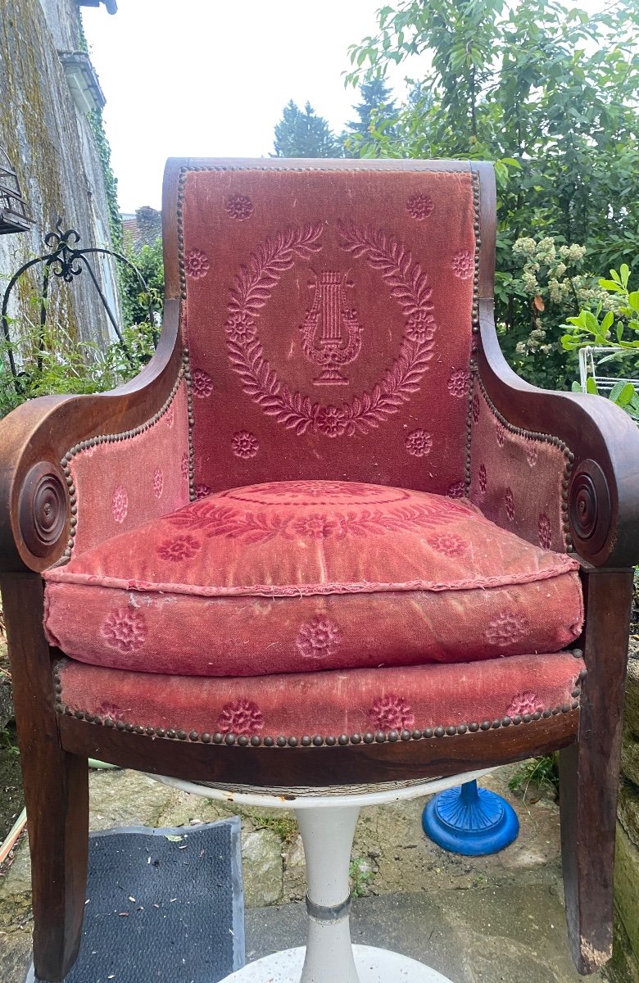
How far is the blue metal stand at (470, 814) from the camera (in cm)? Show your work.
Edge pixels: (421, 819), (518, 819)
Physical size ~ 19.0 cm
Apparent size = 518 - 421 = 97 px
Focal length ~ 650 px
Depth = focal length * physical size / apparent size = 650 * 19.0 / 97 = 127.3 cm
